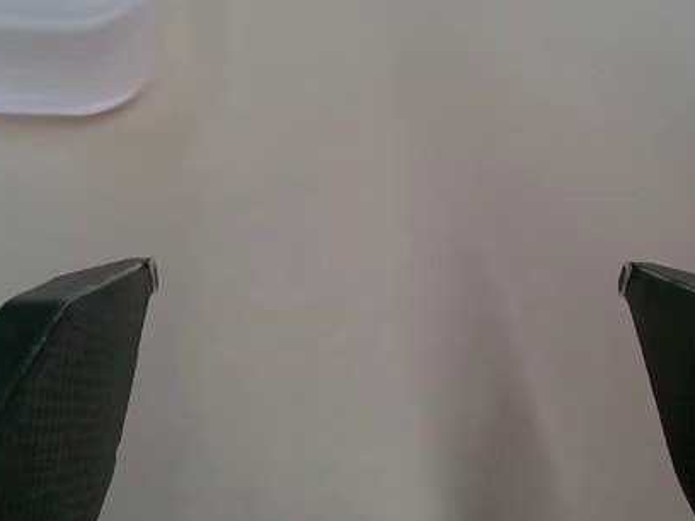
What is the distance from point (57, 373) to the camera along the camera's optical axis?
68mm

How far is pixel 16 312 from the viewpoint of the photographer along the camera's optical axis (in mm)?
72

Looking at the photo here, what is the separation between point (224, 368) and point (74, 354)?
49mm

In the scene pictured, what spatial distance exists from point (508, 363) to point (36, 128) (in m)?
0.106

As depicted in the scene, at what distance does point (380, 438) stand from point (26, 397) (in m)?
0.070

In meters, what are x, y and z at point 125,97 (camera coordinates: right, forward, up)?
(-0.048, 0.143, 0.035)

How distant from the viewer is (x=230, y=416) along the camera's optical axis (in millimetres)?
116

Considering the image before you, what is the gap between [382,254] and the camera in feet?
0.459

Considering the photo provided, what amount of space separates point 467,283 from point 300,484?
0.175ft

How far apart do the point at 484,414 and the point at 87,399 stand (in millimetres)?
74

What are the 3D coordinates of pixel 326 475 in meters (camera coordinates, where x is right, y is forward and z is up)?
(-0.004, 0.114, -0.036)

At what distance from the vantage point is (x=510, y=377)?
0.423 ft

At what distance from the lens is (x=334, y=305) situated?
0.132 m

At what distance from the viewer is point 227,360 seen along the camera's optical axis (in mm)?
121

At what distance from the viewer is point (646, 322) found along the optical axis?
9.5cm

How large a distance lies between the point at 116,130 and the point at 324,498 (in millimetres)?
86

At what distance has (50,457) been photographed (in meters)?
0.066

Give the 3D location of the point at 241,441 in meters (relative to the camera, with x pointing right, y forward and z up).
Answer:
(-0.018, 0.114, -0.030)
